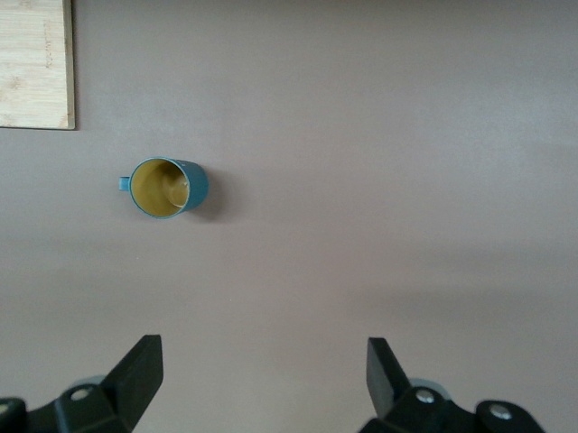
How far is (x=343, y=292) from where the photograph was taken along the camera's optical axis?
1.824 feet

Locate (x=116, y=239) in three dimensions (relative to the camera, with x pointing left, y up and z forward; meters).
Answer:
(0.286, -0.035, 0.567)

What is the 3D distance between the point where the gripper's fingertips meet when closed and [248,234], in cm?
39.5

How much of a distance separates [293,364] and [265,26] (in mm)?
531

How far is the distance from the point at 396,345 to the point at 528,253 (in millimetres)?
250

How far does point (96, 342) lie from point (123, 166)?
305 mm

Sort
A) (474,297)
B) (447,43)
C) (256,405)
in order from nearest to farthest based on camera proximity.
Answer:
(447,43)
(474,297)
(256,405)

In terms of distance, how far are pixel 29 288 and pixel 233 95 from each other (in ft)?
1.551

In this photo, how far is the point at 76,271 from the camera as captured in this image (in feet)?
1.896

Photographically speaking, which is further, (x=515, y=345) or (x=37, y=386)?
(x=37, y=386)

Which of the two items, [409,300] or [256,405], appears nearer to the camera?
[409,300]

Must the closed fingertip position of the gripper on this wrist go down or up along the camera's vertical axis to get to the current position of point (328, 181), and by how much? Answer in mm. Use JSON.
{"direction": "up", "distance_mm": 115}

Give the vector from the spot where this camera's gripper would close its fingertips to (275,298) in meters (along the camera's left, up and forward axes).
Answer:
(0.014, -0.070, 0.400)

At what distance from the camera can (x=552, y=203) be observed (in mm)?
520

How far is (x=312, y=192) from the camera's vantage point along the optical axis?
539 mm

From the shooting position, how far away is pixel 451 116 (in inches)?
20.18

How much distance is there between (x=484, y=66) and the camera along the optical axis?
501mm

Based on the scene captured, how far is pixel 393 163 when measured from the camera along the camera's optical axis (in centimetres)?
52.6

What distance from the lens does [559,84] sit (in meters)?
0.498

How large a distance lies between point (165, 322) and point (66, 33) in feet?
1.546

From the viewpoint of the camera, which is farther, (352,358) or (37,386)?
(37,386)

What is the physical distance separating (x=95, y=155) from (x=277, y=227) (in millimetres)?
312

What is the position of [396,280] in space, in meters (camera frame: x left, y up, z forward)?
(-0.166, -0.099, 0.549)

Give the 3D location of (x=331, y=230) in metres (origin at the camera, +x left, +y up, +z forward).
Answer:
(-0.063, -0.019, 0.544)

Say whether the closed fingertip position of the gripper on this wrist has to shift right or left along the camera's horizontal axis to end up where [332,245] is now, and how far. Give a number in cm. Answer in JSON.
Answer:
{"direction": "right", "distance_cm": 7.6}

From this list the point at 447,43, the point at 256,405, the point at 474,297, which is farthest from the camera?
the point at 256,405

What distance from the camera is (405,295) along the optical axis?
1.807ft
